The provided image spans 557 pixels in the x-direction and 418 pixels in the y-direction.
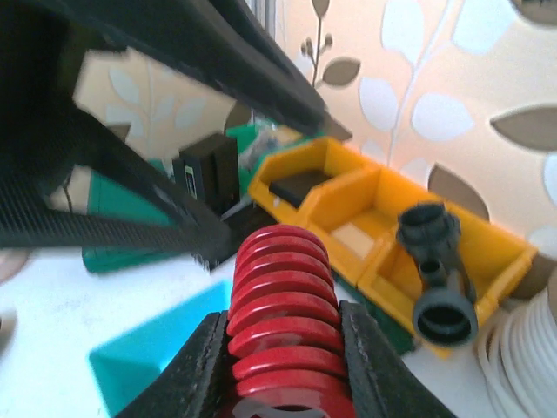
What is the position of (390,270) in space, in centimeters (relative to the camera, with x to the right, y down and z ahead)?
(14.0, 7.7, 41.3)

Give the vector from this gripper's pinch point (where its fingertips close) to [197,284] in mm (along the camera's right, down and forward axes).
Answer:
(-102, 65, 338)

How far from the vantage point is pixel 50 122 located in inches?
5.03

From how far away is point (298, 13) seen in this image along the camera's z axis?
56.7 centimetres

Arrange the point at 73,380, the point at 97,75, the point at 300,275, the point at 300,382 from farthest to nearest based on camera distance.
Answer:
the point at 97,75
the point at 73,380
the point at 300,275
the point at 300,382

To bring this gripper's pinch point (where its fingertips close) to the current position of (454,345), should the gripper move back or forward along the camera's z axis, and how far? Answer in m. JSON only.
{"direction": "forward", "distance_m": 0.221}

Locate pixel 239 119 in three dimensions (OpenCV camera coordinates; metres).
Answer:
(-0.079, -0.191, 0.735)

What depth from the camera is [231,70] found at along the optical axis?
0.240ft

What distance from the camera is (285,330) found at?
7.5 centimetres

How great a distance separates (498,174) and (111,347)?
1.522ft

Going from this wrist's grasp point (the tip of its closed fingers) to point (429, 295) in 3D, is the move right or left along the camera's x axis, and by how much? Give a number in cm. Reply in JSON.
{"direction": "right", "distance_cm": 14.5}

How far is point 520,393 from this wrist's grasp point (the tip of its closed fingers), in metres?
0.319

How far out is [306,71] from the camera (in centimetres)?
59.8

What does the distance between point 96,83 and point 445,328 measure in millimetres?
581

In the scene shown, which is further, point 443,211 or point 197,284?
point 197,284

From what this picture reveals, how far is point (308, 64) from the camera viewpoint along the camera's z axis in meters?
0.589

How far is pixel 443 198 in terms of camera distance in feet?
1.567

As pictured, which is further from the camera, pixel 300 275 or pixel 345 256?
pixel 345 256

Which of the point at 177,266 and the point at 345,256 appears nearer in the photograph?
the point at 345,256

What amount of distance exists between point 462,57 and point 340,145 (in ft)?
0.735

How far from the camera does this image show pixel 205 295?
0.358 meters

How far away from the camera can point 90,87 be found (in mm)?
522

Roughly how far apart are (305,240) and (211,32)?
6.4 centimetres

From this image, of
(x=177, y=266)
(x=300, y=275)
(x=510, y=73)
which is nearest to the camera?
(x=300, y=275)

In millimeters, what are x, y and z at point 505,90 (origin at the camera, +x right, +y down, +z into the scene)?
(255, -130, 372)

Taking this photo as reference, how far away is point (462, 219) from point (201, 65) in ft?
1.523

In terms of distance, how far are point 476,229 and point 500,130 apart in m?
0.128
